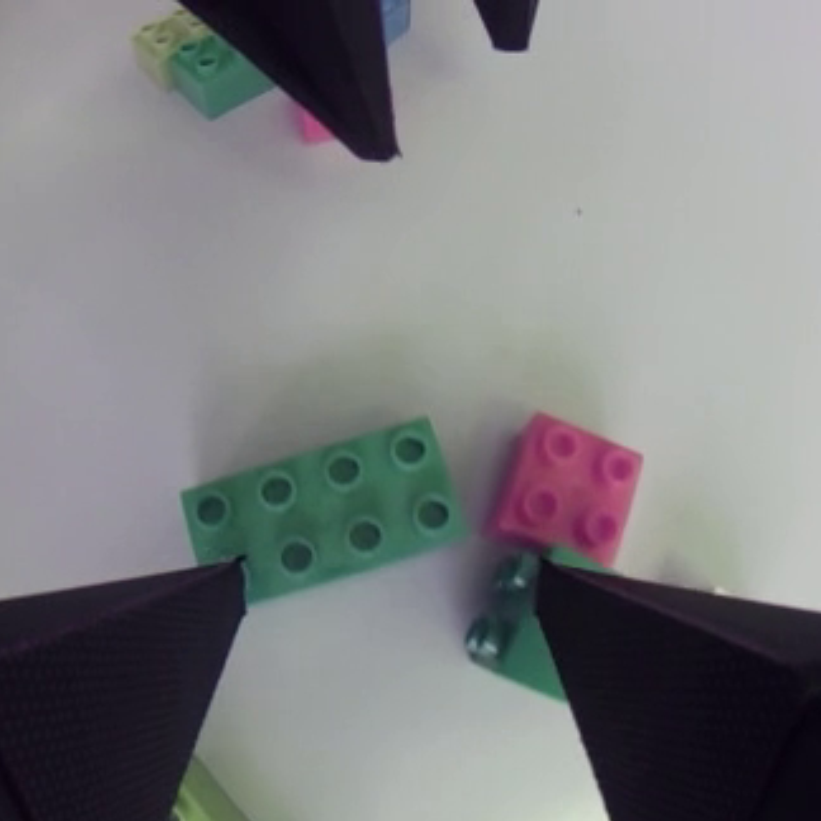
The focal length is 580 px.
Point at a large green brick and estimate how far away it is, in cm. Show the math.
Location: (328, 508)
Endpoints: (197, 554), (448, 476)
Span in the image = sqrt((448 - 197)^2 + (554 - 476)^2) = 263 px
Physical span: about 6.1 cm
Depth = focal length * physical span / span in the image = 580 * 6.1 / 263 = 13.5 cm
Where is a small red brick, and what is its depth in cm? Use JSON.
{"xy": [571, 487], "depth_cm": 13.5}
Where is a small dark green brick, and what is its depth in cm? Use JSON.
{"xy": [515, 632], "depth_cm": 11.3}
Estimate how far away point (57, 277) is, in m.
0.168
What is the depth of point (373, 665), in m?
0.138
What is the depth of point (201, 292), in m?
0.168
